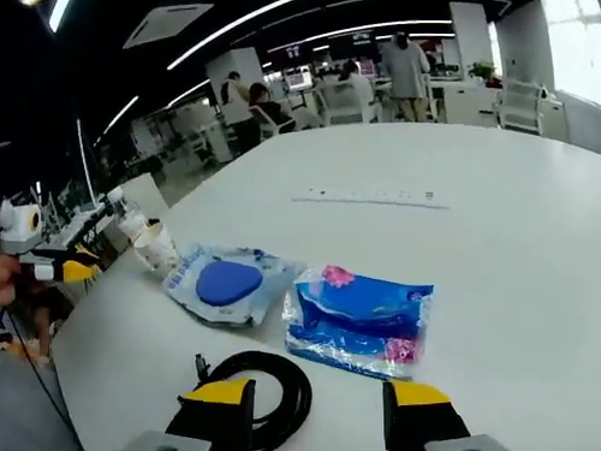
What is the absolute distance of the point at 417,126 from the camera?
2.542 ft

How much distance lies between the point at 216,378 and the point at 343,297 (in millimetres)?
150

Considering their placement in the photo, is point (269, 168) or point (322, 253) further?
point (269, 168)

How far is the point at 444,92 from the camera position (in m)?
2.202

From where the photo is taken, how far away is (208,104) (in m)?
4.471

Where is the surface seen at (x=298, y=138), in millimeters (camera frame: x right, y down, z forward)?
(-9, -342, 960)

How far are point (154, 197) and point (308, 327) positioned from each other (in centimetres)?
201.2

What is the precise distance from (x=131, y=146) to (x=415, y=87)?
5.010 meters

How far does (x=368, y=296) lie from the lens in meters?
0.248

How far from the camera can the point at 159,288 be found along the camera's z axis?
1.245 feet

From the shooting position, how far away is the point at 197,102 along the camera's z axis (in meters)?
4.423

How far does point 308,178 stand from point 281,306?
35.7 cm

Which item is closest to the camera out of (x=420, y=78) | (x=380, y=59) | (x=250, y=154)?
(x=250, y=154)

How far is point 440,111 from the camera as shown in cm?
237.0

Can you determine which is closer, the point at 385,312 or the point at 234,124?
the point at 385,312

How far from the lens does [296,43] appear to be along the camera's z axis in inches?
110.26

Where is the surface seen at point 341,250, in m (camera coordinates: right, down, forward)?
(0.054, 0.033, 0.329)

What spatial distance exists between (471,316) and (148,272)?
0.528 meters

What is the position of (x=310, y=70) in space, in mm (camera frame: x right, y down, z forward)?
(111, -2108, 2970)

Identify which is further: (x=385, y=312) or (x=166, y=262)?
(x=166, y=262)

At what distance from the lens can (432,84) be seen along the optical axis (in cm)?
220.9

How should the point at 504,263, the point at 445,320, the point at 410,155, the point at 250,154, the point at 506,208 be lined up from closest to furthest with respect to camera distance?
the point at 445,320, the point at 504,263, the point at 506,208, the point at 410,155, the point at 250,154

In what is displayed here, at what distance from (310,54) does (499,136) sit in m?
3.035
